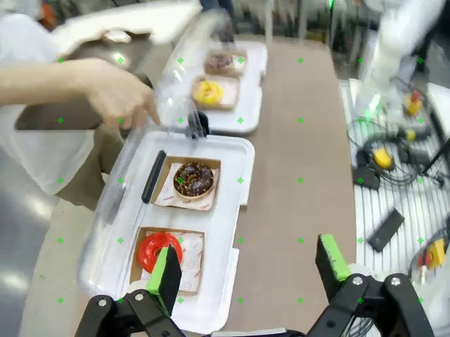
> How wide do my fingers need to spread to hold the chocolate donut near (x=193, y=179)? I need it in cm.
9.0 centimetres
